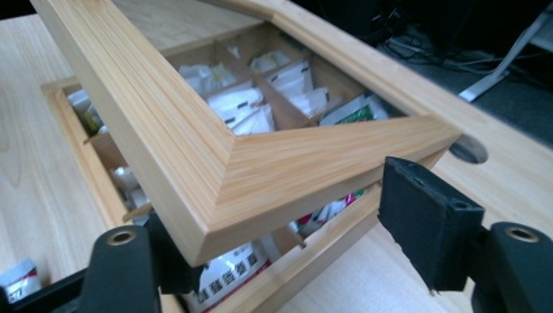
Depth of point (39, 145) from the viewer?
Approximately 273 mm.
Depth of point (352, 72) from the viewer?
Approximately 262 mm.
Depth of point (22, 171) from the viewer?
Approximately 253 mm.
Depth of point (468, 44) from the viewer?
Approximately 1790 mm.
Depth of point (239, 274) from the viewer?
Approximately 165 mm.
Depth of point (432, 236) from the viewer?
Approximately 72 mm.
